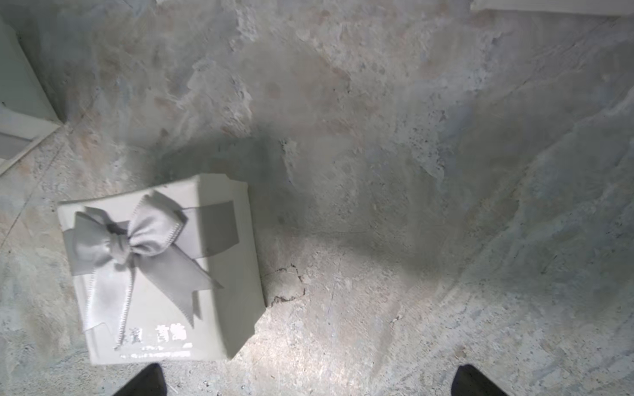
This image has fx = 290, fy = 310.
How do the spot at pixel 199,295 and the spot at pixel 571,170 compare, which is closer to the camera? spot at pixel 199,295
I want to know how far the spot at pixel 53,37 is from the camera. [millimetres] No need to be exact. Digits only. 186
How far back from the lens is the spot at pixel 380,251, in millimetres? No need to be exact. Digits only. 163
